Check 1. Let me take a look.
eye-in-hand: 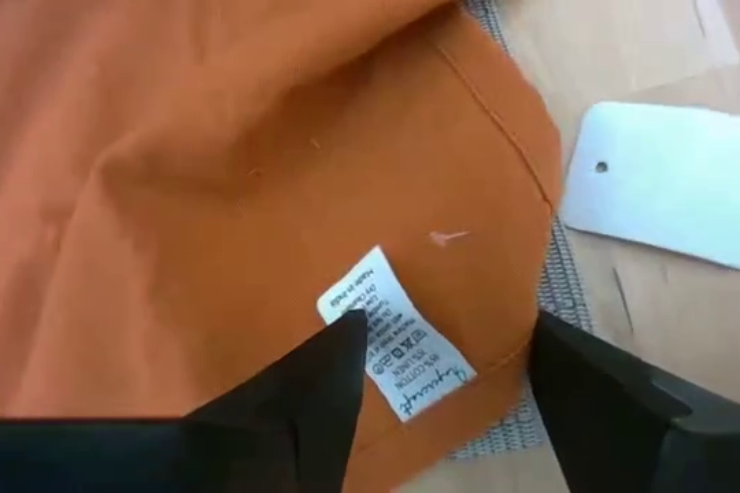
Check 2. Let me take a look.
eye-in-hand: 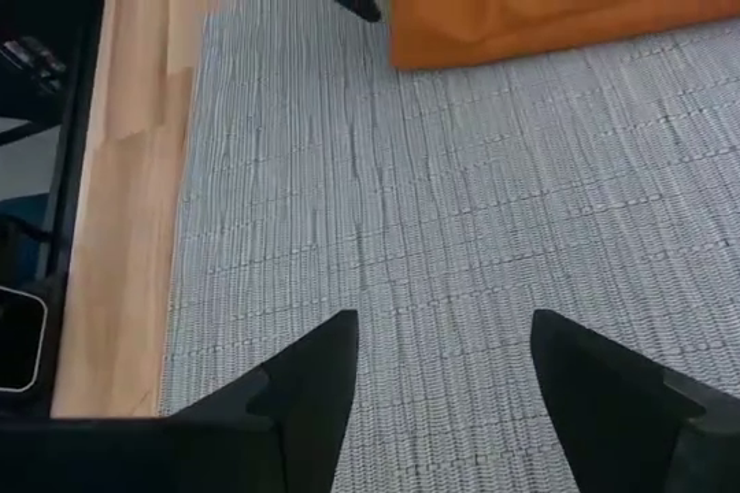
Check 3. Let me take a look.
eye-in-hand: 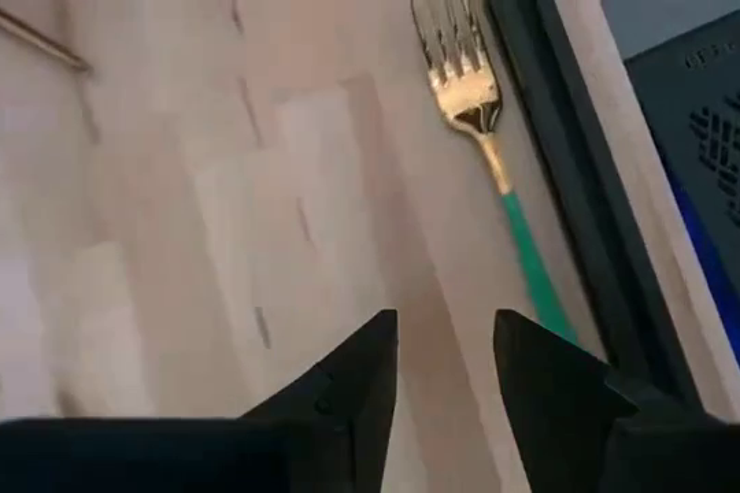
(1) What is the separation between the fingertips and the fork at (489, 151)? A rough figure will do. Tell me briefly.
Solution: I'd put it at 0.09 m.
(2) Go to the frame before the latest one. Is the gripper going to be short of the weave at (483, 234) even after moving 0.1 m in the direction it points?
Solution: No.
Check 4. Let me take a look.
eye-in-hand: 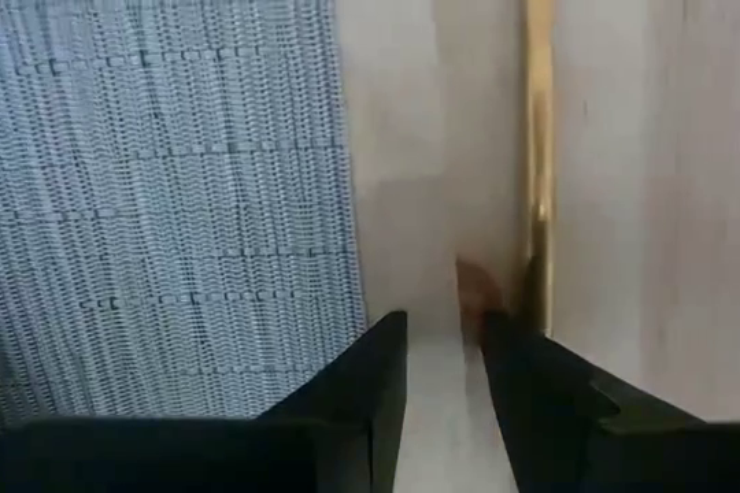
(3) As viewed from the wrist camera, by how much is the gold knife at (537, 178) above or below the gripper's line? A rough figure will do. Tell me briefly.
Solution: You need 0.04 m up.
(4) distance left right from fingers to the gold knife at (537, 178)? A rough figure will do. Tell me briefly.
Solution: Estimate: 0.02 m right.
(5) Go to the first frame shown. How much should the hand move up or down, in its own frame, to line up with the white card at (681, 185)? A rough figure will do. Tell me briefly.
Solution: Around 0.03 m up, I think.
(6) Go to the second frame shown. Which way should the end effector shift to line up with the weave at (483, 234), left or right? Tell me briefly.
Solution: I'm going with right.
